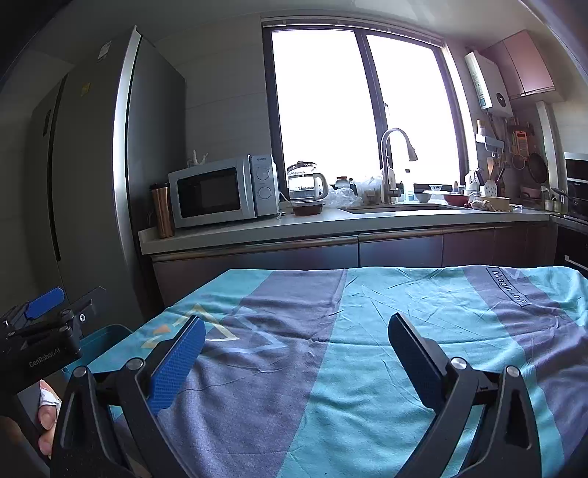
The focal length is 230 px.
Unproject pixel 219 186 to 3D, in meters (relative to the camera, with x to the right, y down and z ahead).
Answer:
(-0.292, -0.264, 0.810)

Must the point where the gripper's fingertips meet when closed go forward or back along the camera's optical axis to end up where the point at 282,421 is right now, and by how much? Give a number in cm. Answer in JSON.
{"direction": "forward", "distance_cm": 2.6}

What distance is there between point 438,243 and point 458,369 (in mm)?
786

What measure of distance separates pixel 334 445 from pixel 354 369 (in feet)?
0.302

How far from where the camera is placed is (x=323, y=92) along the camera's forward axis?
1.150 metres

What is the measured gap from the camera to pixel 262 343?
26.7 cm

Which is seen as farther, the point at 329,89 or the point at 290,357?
the point at 329,89

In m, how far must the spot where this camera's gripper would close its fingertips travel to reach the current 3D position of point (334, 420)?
0.109

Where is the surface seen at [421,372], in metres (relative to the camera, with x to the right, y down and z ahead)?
(0.050, 0.047, 0.071)

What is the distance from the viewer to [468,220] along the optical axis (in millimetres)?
676

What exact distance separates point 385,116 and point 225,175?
110.6cm

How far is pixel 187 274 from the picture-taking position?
0.704 meters

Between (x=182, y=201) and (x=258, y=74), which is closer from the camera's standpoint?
(x=182, y=201)

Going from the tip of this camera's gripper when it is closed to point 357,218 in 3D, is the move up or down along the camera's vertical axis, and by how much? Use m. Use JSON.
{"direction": "up", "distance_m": 0.149}

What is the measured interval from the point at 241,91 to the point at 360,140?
0.780m

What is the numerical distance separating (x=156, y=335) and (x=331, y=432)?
0.279 meters

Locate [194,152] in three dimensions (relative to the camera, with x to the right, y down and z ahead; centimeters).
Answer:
(-49.6, -50.1, 94.5)

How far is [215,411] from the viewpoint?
163 mm

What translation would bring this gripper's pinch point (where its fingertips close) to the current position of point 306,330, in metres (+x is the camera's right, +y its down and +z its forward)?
(0.013, 0.063, 0.159)

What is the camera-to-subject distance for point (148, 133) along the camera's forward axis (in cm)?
69.7

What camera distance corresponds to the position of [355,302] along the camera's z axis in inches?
13.74

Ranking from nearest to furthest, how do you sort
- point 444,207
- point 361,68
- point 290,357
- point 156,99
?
point 290,357
point 156,99
point 444,207
point 361,68

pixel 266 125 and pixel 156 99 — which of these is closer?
pixel 156 99

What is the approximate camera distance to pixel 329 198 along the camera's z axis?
1100 millimetres

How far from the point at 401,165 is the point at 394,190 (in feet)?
0.641

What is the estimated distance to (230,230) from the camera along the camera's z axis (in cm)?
69.0

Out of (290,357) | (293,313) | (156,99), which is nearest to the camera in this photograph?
(290,357)
